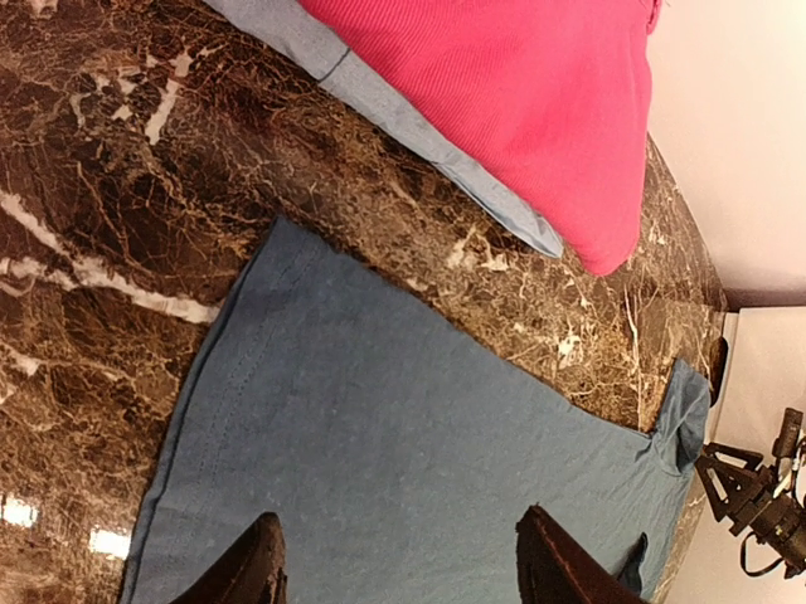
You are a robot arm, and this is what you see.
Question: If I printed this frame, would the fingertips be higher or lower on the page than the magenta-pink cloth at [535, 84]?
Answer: The fingertips are lower in the frame.

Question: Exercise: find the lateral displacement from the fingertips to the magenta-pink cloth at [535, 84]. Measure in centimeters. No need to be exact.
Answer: 6 centimeters to the right to line up with the magenta-pink cloth at [535, 84].

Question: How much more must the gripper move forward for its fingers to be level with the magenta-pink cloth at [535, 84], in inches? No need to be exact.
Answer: About 5 inches.

